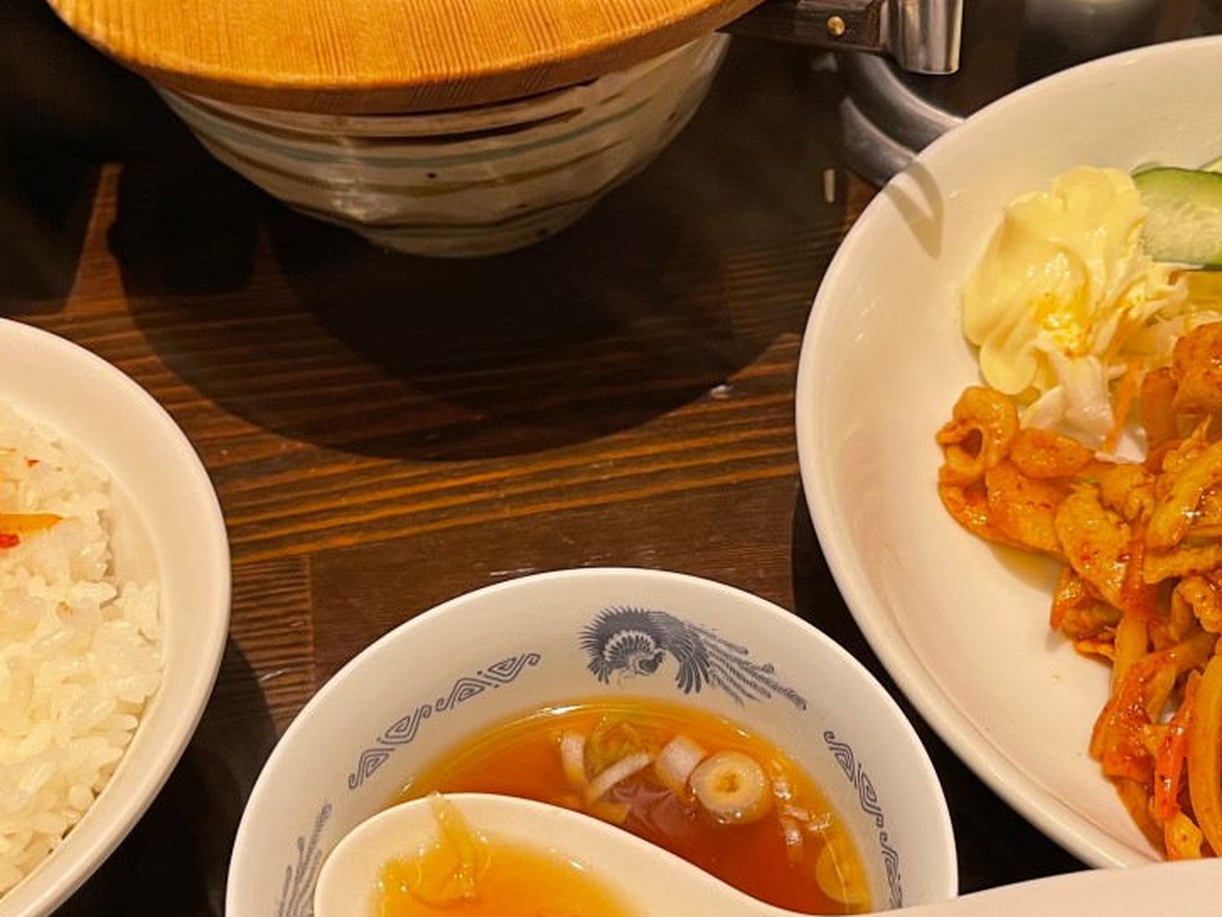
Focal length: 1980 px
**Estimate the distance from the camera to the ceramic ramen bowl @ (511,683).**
Its depth is about 0.343 m.

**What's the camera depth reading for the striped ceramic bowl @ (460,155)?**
Estimated at 0.381 m.

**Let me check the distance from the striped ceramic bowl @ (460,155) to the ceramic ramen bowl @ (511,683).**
roughly 0.107 m

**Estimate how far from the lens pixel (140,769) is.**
Looks like 0.319 m.

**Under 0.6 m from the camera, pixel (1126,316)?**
yes

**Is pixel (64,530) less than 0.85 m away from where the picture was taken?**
yes

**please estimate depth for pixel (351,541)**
Maybe 0.406 m.

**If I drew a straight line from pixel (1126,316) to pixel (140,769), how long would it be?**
approx 0.216 m

